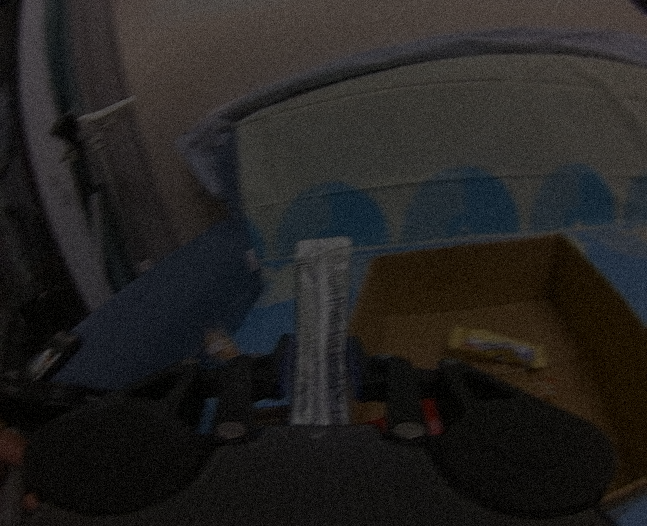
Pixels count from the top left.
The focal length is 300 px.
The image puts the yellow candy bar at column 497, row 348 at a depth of 0.283 meters.
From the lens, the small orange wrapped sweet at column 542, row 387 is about 0.246 meters away.
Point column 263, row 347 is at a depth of 0.510 meters.
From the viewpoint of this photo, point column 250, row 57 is 0.729 meters away.
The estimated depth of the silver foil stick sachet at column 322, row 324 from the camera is 0.128 meters.
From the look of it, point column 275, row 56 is 0.712 meters from the camera.
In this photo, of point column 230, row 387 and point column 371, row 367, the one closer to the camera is point column 230, row 387.
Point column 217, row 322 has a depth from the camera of 0.550 meters.
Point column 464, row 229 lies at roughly 0.600 meters from the camera.
